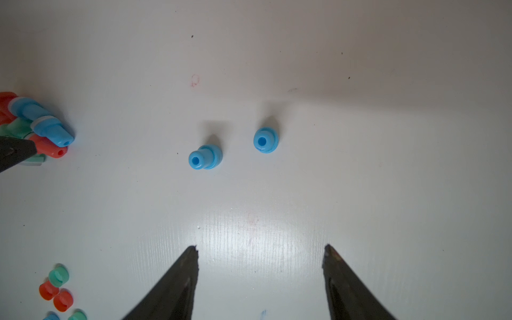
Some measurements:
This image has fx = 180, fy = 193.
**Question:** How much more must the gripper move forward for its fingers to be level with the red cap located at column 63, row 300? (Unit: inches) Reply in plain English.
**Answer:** Along the tool axis, the red cap located at column 63, row 300 sits beyond the tool tip by 3.5 in.

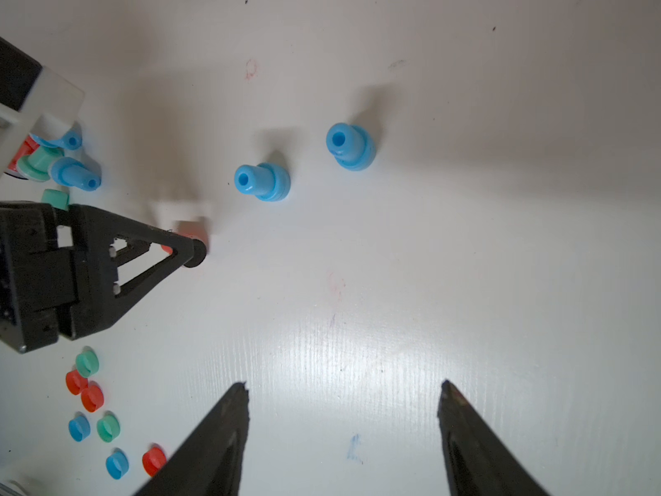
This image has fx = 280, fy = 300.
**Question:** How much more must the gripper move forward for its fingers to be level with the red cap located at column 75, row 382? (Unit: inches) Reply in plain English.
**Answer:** Along the tool axis, the red cap located at column 75, row 382 sits beyond the tool tip by 6.1 in.

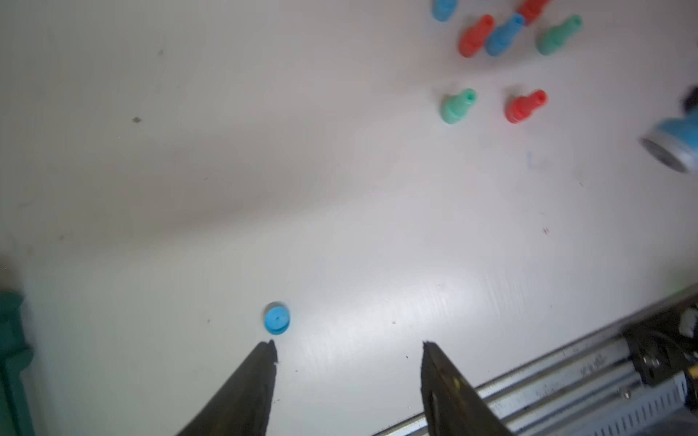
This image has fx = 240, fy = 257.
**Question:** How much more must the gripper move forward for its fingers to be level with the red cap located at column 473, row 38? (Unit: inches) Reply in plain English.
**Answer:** Along the tool axis, the red cap located at column 473, row 38 sits beyond the tool tip by 10.8 in.

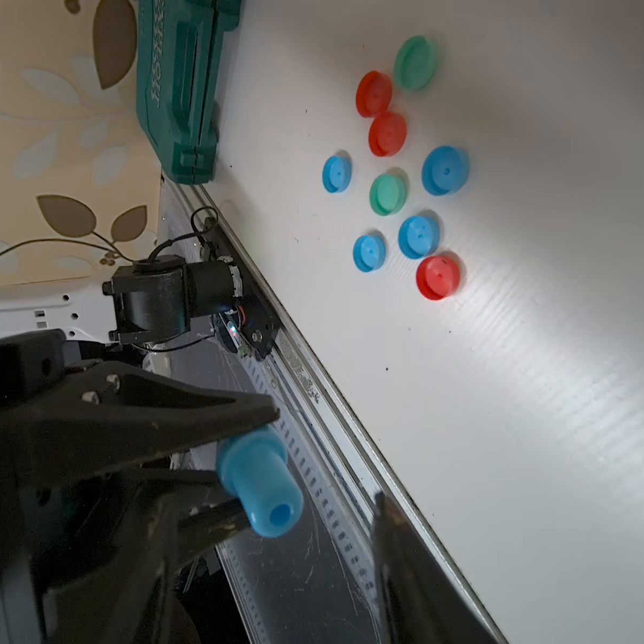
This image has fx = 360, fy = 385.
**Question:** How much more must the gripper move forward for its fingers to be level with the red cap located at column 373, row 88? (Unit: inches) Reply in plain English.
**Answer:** Along the tool axis, the red cap located at column 373, row 88 sits beyond the tool tip by 8.4 in.

